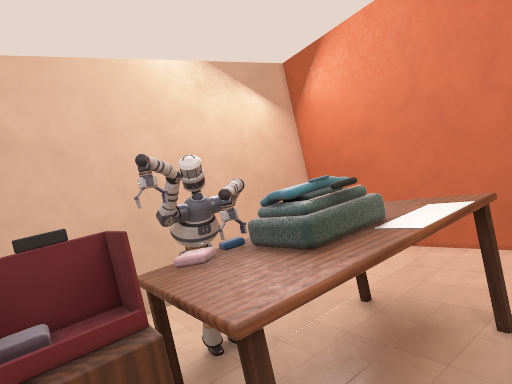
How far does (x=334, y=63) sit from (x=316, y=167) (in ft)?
4.290

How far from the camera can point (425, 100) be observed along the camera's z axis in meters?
3.062

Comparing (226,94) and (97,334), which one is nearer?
(97,334)

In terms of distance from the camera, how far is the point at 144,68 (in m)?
3.411

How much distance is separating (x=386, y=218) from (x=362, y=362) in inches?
30.19

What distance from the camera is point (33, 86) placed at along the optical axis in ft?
9.341

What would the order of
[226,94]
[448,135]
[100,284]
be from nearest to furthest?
[100,284] < [448,135] < [226,94]

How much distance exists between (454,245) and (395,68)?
5.960ft

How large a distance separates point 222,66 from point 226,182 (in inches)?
55.81

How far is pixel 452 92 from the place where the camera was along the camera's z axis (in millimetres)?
2864

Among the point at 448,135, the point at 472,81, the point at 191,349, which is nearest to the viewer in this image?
the point at 191,349

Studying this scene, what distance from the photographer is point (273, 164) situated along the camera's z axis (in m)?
4.234

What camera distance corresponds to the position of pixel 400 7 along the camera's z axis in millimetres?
3075

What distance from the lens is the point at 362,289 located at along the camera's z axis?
7.822ft

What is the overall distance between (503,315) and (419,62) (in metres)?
2.311

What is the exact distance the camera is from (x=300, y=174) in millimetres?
4477

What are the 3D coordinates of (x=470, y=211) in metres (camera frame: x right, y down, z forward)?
(0.974, 0.089, 1.478)

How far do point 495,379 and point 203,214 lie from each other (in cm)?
166.2

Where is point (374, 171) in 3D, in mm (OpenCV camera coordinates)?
(1333, -231, 3661)

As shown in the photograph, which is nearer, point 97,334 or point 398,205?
point 97,334

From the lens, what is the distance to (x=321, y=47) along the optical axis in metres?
3.907

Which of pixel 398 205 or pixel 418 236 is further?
pixel 398 205

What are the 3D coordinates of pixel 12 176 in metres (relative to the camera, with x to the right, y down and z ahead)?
(-2.022, -0.129, 2.703)
